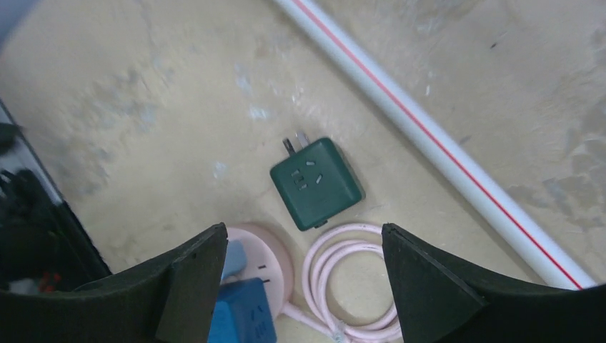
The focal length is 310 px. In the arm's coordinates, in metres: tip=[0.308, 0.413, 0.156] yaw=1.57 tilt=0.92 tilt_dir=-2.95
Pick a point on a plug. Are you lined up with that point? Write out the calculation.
Plug: at (316, 184)
Going straight down, the gripper lands at: (343, 216)
Error right in the image ≈ -0.012 m
Error up in the image ≈ 0.027 m
Image right, in the arm's axes = (cos(yaw), sin(yaw)) = (cos(1.57), sin(1.57)) = (0.001, 1.000)
Image up, in the arm's axes = (-sin(yaw), cos(yaw)) = (-1.000, 0.001)
Move = error right × image right + error up × image up = -0.012 × (0.001, 1.000) + 0.027 × (-1.000, 0.001) = (-0.027, -0.012) m
Target = tip + move = (0.308, 0.413) + (-0.027, -0.012) = (0.281, 0.401) m
Distance to move = √((-0.027)² + (-0.012)²) = 0.030 m
Lined up (within 0.02 m)? 0.030 ≥ 0.02, so no
